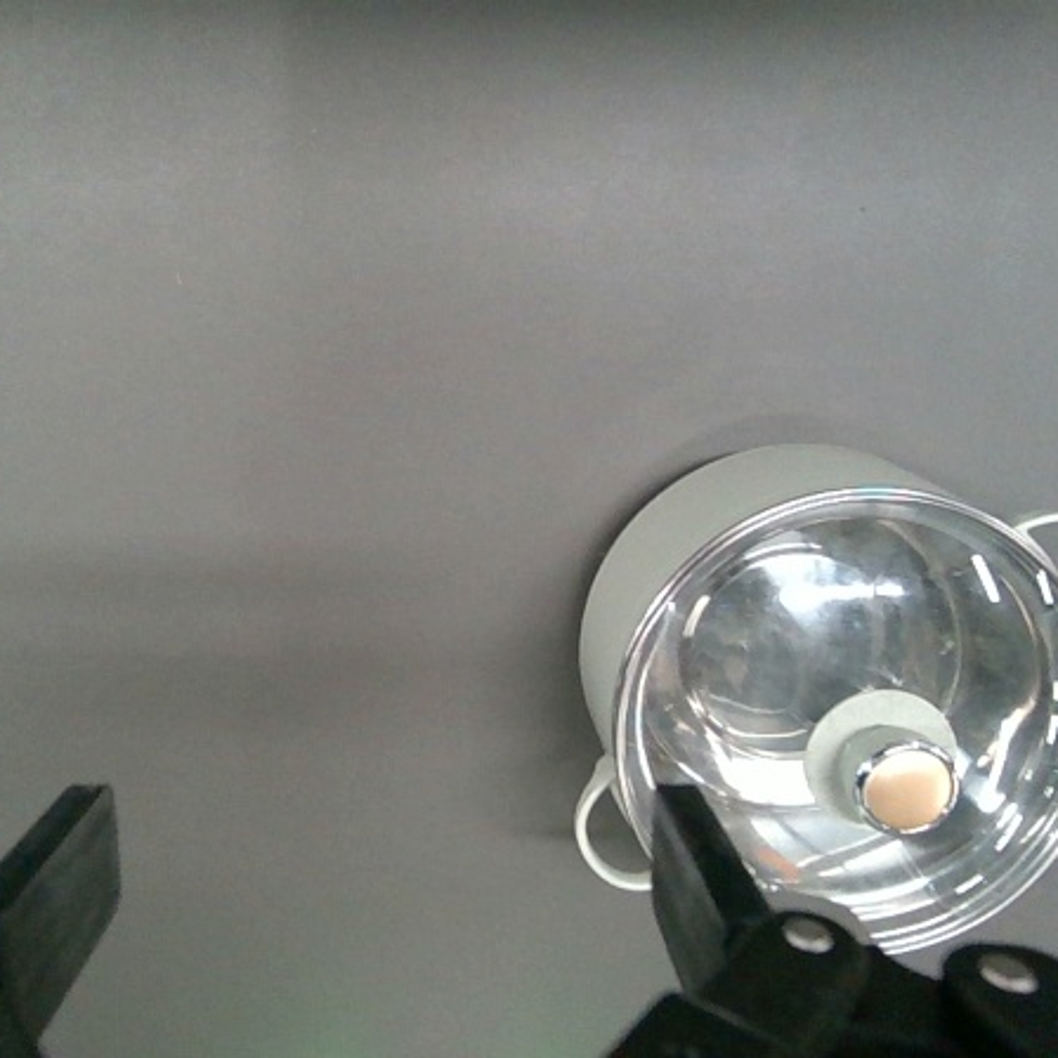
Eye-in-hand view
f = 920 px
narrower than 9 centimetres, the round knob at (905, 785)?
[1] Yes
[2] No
1
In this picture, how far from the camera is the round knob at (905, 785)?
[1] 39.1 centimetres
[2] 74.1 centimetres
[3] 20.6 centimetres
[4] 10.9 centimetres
1
